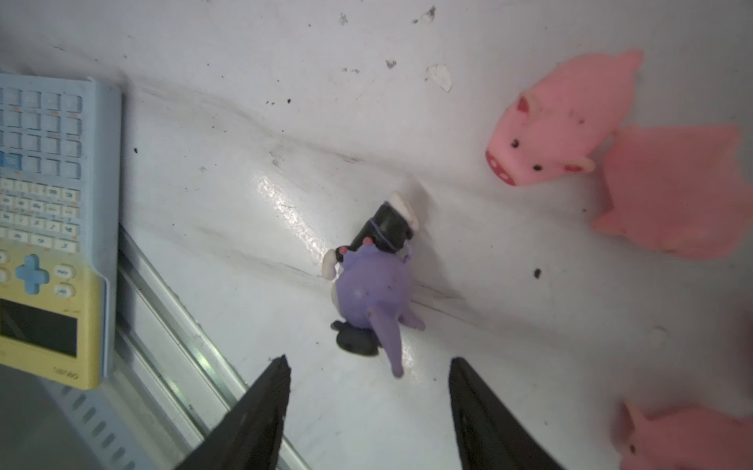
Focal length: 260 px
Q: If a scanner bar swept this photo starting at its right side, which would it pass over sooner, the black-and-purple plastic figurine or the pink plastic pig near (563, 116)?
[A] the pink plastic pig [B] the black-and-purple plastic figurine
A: [A]
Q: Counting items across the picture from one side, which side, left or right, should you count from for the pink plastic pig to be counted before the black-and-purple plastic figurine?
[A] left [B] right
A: [B]
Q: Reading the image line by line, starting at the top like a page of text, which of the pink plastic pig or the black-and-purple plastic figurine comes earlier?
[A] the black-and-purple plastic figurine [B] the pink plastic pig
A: [B]
